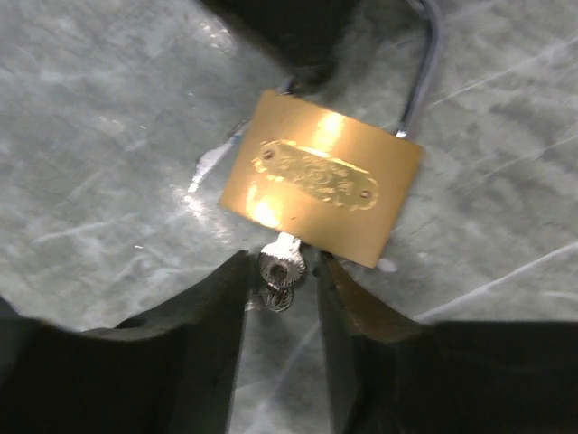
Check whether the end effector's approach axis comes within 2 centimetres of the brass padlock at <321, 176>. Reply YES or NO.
NO
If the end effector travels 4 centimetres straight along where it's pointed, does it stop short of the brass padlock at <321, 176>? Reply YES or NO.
NO
